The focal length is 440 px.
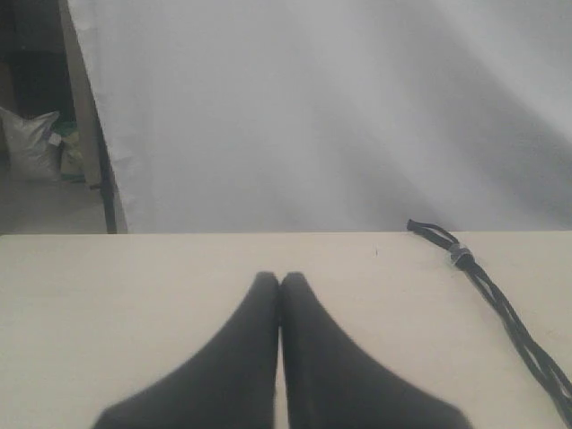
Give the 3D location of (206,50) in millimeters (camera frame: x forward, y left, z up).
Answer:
(881, 159, 331)

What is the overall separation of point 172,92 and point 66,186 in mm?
2743

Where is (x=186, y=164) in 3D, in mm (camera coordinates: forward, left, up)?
(971, 220, 110)

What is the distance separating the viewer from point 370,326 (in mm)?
493

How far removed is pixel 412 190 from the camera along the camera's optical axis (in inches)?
39.88

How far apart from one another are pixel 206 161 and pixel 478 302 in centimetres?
62.9

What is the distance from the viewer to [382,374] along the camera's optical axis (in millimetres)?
70

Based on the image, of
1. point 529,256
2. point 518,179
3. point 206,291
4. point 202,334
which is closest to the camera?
point 202,334

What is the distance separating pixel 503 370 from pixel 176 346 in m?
0.32

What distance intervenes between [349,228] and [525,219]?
1.345 feet

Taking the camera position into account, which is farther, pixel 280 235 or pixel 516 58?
pixel 516 58

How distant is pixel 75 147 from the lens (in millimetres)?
3202

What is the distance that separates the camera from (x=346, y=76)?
2.993 ft

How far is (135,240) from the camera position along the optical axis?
27.29 inches

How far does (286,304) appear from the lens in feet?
0.32

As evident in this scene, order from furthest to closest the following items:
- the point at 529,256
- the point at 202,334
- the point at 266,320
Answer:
the point at 529,256
the point at 202,334
the point at 266,320

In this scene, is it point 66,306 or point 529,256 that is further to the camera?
point 529,256

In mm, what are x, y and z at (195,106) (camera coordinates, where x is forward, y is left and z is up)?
(925, 191, 229)

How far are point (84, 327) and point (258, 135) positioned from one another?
573 mm

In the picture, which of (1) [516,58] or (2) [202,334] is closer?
(2) [202,334]

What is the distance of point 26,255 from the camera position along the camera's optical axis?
2.094ft

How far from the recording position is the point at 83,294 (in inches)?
21.38

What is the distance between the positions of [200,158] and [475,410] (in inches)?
28.99
